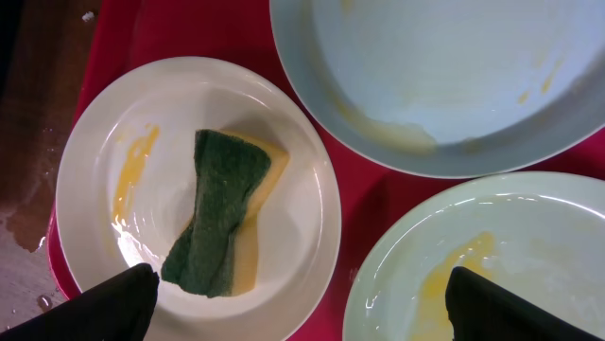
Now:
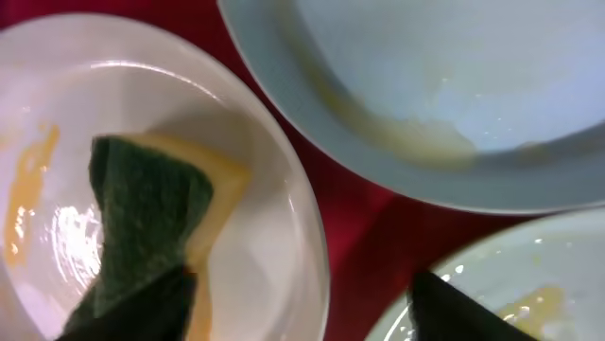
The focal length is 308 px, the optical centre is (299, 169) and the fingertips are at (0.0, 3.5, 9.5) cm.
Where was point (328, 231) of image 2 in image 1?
[341, 196]
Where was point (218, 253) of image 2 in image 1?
[265, 213]
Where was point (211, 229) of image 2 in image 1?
[263, 193]
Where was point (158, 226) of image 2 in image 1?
[234, 185]
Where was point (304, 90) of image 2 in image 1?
[327, 102]
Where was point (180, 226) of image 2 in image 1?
[247, 186]
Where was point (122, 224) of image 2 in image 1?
[216, 182]
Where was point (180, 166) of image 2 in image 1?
[251, 147]
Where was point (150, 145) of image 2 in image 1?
[233, 135]
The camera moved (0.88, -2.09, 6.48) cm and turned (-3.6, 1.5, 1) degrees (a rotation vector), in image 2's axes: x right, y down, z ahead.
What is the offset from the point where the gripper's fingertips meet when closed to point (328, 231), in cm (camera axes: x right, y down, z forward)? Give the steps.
In image 1: (341, 196)
Lens distortion: small
Corrected for the turn = (341, 196) rotated by (3.6, -1.5, -1) degrees = (333, 176)
Shift in y = 176 − 231 = -55 px
Pixels from centre = 176 − 169 = 7 px
Depth = (focal length × move down − pixels from centre × move ahead) ÷ shift = (308 × (-2.09) − 7 × 6.48) ÷ (-55) = (-643.72 − 45.36) ÷ (-55) = -689.08 ÷ (-55) = 12.5 cm
Right of the camera = (x − centre x) × depth ÷ focal length = (328 − 299) × 12.5 ÷ 308 = 1.2 cm
Down from the camera = (y − centre y) × depth ÷ focal length = (231 − 169) × 12.5 ÷ 308 = 2.5 cm
Offset = (right, down, depth) − fingertips = (1.2, 2.5, 12.5) − (0.0, 3.5, 9.5) = (1.2, -1.0, 3.0) cm
Between the fingers? no
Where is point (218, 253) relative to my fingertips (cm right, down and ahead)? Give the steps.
In image 1: (265, 213)
Lens distortion: small
Corrected for the turn = (265, 213) rotated by (3.6, -1.5, -1) degrees = (258, 194)
Shift in y = 194 − 253 = -59 px
Pixels from centre = 194 − 169 = 25 px
Depth = (focal length × move down − pixels from centre × move ahead) ÷ shift = (308 × (-2.09) − 25 × 6.48) ÷ (-59) = (-643.72 − 162) ÷ (-59) = -805.72 ÷ (-59) = 13.7 cm
Right of the camera = (x − centre x) × depth ÷ focal length = (218 − 299) × 13.7 ÷ 308 = -3.6 cm
Down from the camera = (y − centre y) × depth ÷ focal length = (253 − 169) × 13.7 ÷ 308 = 3.7 cm
Offset = (right, down, depth) − fingertips = (-3.6, 3.7, 13.7) − (0.0, 3.5, 9.5) = (-3.6, 0.2, 4.2) cm
Between the fingers? no
